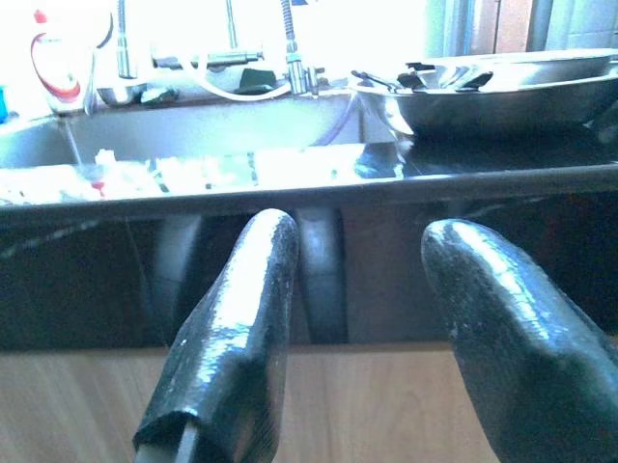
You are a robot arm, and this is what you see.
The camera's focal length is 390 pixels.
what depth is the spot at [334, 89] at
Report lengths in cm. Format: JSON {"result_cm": 55.0}
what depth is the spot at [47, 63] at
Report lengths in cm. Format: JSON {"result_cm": 64.8}
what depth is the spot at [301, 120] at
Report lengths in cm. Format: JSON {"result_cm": 64.5}
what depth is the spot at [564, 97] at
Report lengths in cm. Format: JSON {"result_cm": 21.1}
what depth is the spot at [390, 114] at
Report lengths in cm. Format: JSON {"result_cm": 26.2}
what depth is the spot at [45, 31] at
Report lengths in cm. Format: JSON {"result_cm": 64.4}
